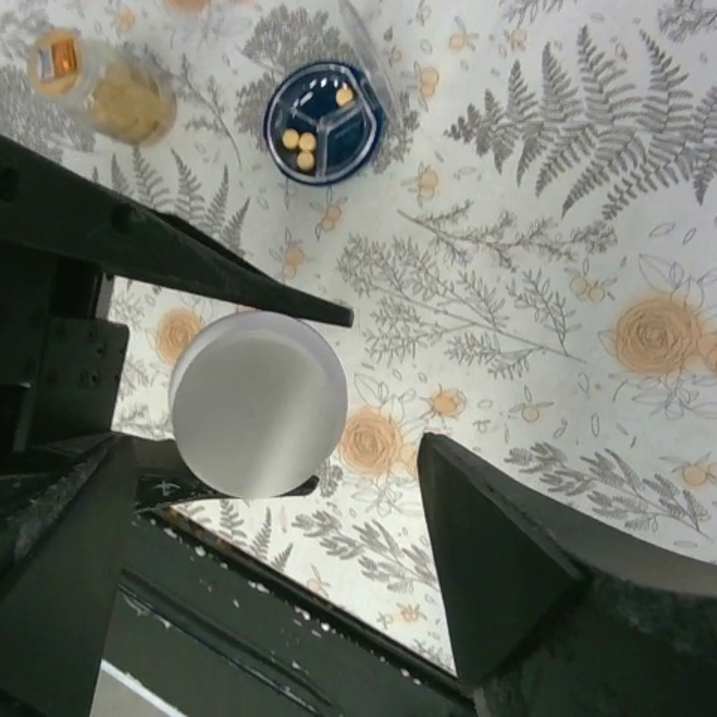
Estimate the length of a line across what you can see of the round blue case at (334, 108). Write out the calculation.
Actual span: about 9.3 cm
Opposite edges: (285, 175), (377, 51)
Apparent span = sqrt((377 - 285)^2 + (175 - 51)^2) = 154 px
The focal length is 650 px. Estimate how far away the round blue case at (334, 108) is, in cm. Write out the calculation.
Depth = focal length * actual span / apparent span = 650 * 9.3 / 154 = 39.3 cm
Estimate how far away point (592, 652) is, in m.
0.065
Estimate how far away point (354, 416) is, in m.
0.411
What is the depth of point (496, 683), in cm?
9.5
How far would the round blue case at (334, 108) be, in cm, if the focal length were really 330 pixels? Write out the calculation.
Depth = focal length * actual span / apparent span = 330 * 9.3 / 154 = 19.9 cm
